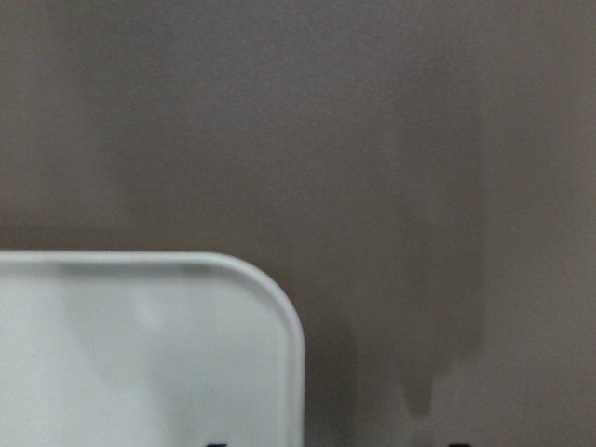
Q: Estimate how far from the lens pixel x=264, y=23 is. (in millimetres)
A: 143 millimetres.
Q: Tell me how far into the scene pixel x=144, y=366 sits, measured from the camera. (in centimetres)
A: 15.5 centimetres.
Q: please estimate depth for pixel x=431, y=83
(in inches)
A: 5.8 inches.
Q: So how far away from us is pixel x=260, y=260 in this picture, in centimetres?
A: 15.5 centimetres.
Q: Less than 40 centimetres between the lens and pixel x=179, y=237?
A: Yes.
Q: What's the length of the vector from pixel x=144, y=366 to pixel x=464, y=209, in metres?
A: 0.128 metres.
